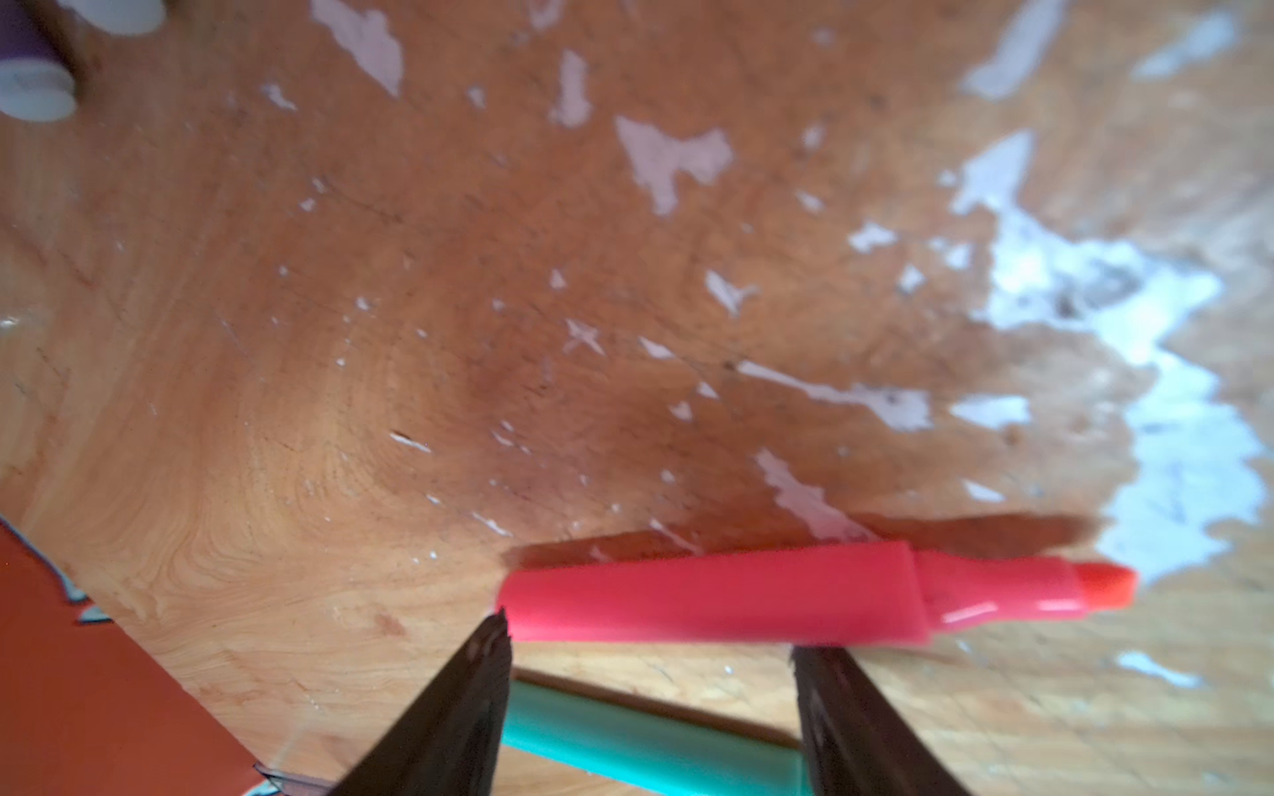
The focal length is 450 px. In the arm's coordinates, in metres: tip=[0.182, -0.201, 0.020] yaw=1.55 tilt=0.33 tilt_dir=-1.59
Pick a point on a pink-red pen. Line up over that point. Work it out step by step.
Pink-red pen: at (717, 605)
Going straight down, the gripper lands at: (647, 631)
Offset right in the picture ≈ 0.014 m
Offset up in the picture ≈ 0.011 m
Picture right, in the arm's axes = (cos(yaw), sin(yaw)) = (cos(1.55), sin(1.55)) = (0.021, 1.000)
Picture up, in the arm's axes = (-sin(yaw), cos(yaw)) = (-1.000, 0.021)
Move = offset right × picture right + offset up × picture up = 0.014 × (0.021, 1.000) + 0.011 × (-1.000, 0.021) = (-0.011, 0.014) m
Target = tip + move = (0.182, -0.201) + (-0.011, 0.014) = (0.171, -0.187) m
Distance to move = √((-0.011)² + 0.014²) = 0.018 m
Lined up to begin with (within 0.02 m)? 0.018 < 0.02, so yes
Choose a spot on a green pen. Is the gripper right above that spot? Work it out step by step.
Green pen: at (647, 748)
Going straight down, the gripper lands at: (647, 631)
Offset right in the picture ≈ -0.001 m
Offset up in the picture ≈ -0.050 m
Picture right, in the arm's axes = (cos(yaw), sin(yaw)) = (cos(1.55), sin(1.55)) = (0.021, 1.000)
Picture up, in the arm's axes = (-sin(yaw), cos(yaw)) = (-1.000, 0.021)
Move = offset right × picture right + offset up × picture up = -0.001 × (0.021, 1.000) + (-0.050) × (-1.000, 0.021) = (0.050, -0.002) m
Target = tip + move = (0.182, -0.201) + (0.050, -0.002) = (0.232, -0.203) m
Distance to move = √(0.050² + (-0.002)²) = 0.050 m
Lined up (within 0.02 m)? 0.050 ≥ 0.02, so no
